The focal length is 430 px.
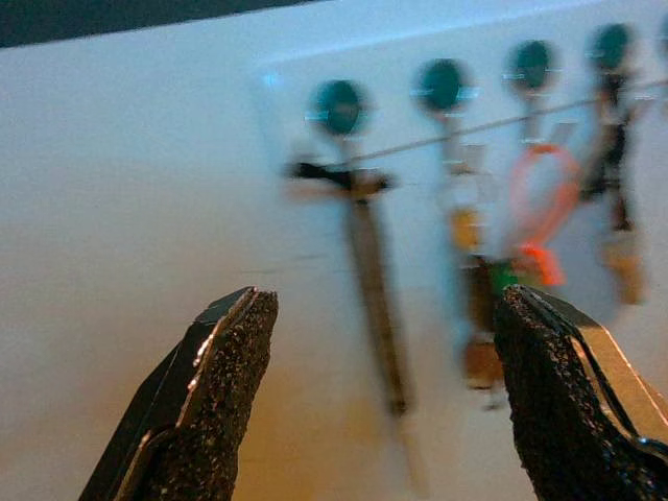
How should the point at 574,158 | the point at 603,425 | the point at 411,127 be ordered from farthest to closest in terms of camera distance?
the point at 574,158 > the point at 411,127 > the point at 603,425

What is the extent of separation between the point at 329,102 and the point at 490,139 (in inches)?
2.81

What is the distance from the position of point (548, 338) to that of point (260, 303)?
6.2 cm

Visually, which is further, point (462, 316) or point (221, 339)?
point (462, 316)

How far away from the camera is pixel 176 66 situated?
0.14m

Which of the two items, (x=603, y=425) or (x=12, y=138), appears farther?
(x=12, y=138)

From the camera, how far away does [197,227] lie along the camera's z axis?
153mm

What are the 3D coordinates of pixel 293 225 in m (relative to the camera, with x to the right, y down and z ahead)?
(-0.017, -0.009, 0.162)

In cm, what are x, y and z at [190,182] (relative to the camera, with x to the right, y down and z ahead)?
(-5.2, -2.4, 15.0)

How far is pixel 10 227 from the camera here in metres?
0.14

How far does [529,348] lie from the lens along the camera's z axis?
0.285ft

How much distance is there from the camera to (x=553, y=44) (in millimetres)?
179

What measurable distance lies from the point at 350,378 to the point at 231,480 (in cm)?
10.3

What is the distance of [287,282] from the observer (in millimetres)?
165

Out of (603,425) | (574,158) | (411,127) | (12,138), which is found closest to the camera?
(603,425)

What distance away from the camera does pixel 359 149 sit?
16.3cm

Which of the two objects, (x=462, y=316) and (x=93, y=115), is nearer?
(x=93, y=115)

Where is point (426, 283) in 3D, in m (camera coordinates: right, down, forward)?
(0.038, 0.014, 0.182)

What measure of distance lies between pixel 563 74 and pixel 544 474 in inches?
6.63

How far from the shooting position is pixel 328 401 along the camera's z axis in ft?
0.59

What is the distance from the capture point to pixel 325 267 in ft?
0.55

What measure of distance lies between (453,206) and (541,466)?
0.12 metres

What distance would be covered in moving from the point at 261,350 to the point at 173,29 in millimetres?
110
